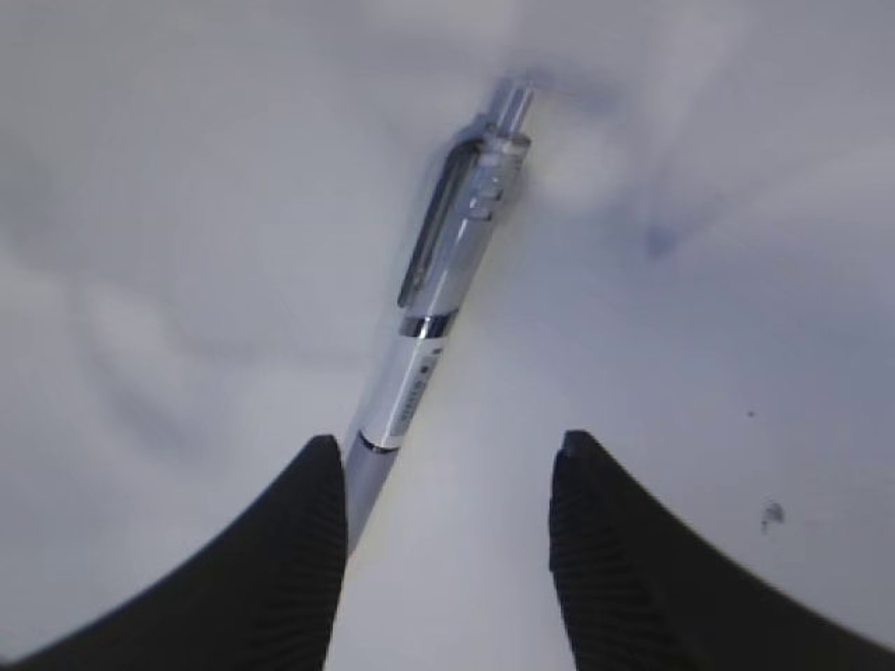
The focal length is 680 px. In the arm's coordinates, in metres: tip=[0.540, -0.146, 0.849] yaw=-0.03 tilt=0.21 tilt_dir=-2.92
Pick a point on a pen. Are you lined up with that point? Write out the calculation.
Pen: at (441, 294)
Going straight down, the gripper lands at: (483, 314)
Offset right in the image ≈ -0.009 m
Offset up in the image ≈ 0.008 m
Image right, in the arm's axes = (cos(yaw), sin(yaw)) = (cos(-0.03), sin(-0.03)) = (1.000, -0.030)
Image up, in the arm's axes = (-sin(yaw), cos(yaw)) = (0.030, 1.000)
Move = offset right × image right + offset up × image up = -0.009 × (1.000, -0.030) + 0.008 × (0.030, 1.000) = (-0.009, 0.008) m
New position = tip + move = (0.540, -0.146) + (-0.009, 0.008) = (0.531, -0.138) m
Length of the move = √((-0.009)² + 0.008²) = 0.012 m
Lined up (within 0.02 m)? 0.012 < 0.02, so yes
